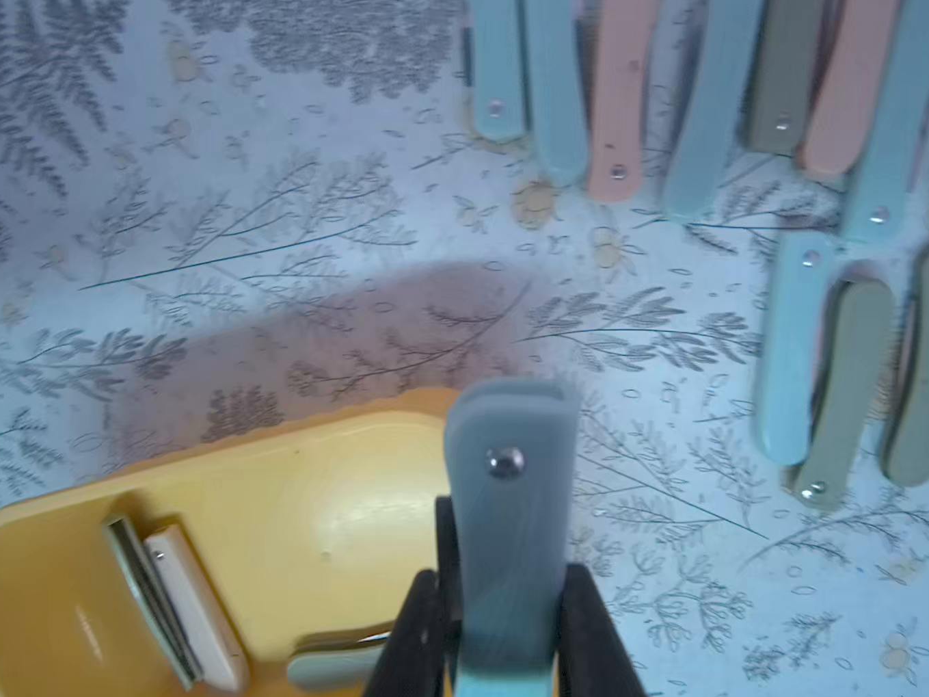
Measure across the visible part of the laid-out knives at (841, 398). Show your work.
True size ~ 9.6 cm
Opposite edges: (813, 507), (873, 281)
Size in pixels = sqrt((873 - 813)**2 + (507 - 281)**2) = 234 px
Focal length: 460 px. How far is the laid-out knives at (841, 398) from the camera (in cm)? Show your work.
Distance = focal length * true size / size in pixels = 460 * 9.6 / 234 = 18.9 cm
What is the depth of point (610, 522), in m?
0.225
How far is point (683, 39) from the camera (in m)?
0.188
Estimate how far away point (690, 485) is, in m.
0.219
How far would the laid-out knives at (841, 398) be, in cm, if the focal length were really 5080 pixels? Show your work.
Distance = focal length * true size / size in pixels = 5080 * 9.6 / 234 = 208.4 cm
